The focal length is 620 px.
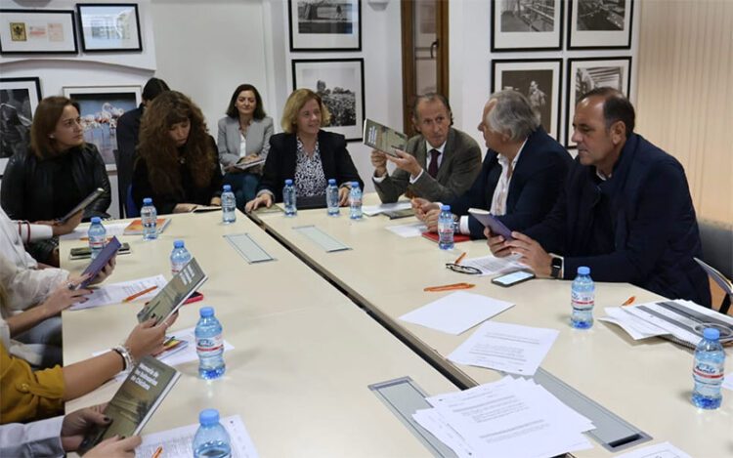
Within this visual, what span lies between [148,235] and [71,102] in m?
1.16

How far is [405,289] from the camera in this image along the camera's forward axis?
217 centimetres

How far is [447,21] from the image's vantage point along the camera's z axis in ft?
16.1

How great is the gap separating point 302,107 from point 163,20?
2228mm

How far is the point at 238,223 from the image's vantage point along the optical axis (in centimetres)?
338

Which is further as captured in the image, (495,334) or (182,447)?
(495,334)

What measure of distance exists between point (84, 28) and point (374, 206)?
10.0 ft

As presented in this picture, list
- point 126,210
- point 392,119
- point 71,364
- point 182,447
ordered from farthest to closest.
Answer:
point 392,119
point 126,210
point 71,364
point 182,447

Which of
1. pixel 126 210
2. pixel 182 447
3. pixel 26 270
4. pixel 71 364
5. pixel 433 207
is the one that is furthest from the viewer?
pixel 126 210

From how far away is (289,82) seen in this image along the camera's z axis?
5.52m

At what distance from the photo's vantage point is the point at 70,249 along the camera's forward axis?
289cm

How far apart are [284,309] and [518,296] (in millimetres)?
778

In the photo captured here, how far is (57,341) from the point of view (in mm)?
2328

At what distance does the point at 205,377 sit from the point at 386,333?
20.8 inches

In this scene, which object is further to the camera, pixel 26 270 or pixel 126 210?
pixel 126 210

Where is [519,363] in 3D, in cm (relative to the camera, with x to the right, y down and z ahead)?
(39, 34, 156)

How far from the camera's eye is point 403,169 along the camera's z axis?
11.5 feet

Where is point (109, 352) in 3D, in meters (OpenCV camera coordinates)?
(-0.65, 0.31, 1.56)

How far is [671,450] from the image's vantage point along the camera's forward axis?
1.18m

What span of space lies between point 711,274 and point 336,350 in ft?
3.33

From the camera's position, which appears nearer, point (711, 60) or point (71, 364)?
point (71, 364)

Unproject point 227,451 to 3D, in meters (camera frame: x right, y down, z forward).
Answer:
(-0.26, 0.42, 1.16)

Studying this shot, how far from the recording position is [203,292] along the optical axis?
2.23 meters
